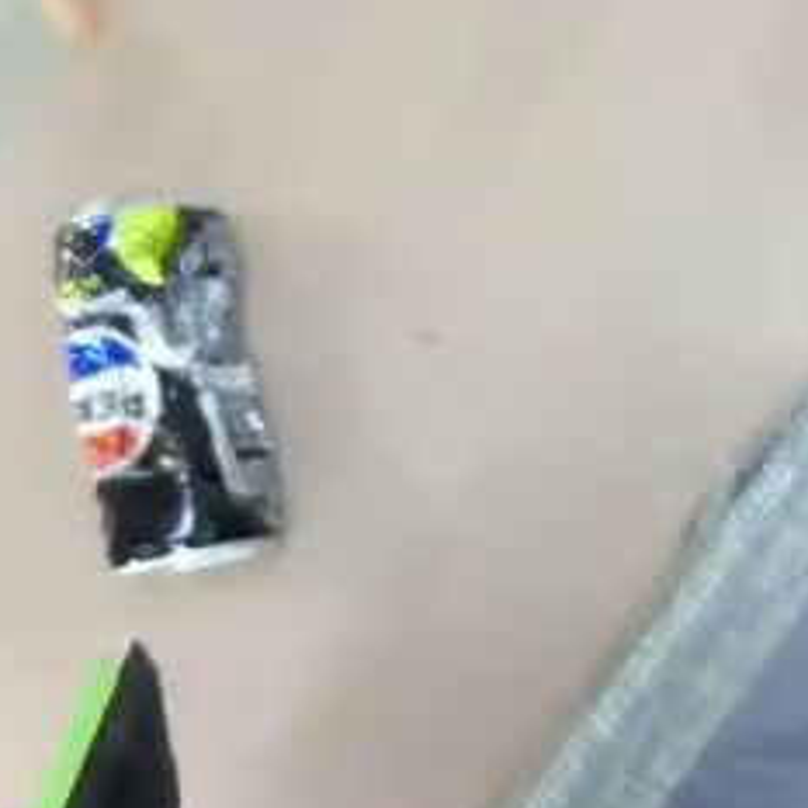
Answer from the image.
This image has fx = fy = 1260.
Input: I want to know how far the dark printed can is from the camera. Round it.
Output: Roughly 36 centimeters from the viewpoint.
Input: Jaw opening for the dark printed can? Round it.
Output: roughly 6 centimeters
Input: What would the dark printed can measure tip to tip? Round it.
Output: Probably 11 centimeters.
